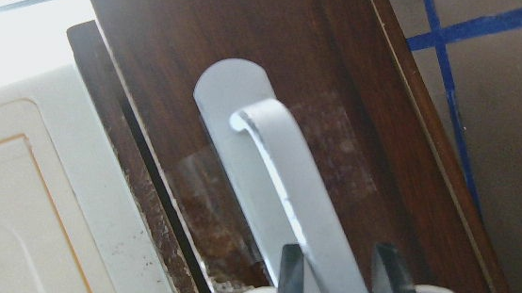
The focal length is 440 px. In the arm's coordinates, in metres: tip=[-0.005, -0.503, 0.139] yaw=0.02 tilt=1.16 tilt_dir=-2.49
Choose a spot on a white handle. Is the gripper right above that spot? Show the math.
White handle: at (290, 177)
Where the gripper would land: right of the picture
Gap right in the picture ≈ -0.013 m
Gap up in the picture ≈ 0.037 m
Picture right, in the arm's axes = (cos(yaw), sin(yaw)) = (cos(0.02), sin(0.02)) = (1.000, 0.020)
Picture up, in the arm's axes = (-sin(yaw), cos(yaw)) = (-0.020, 1.000)
Move = gap right * picture right + gap up * picture up = -0.013 * (1.000, 0.020) + 0.037 * (-0.020, 1.000) = (-0.014, 0.037) m
Target = tip + move = (-0.005, -0.503) + (-0.014, 0.037) = (-0.019, -0.466) m
Length of the move = sqrt((-0.014)^2 + 0.037^2) = 0.040 m
Lined up (within 0.02 m)? 0.040 >= 0.02, so no
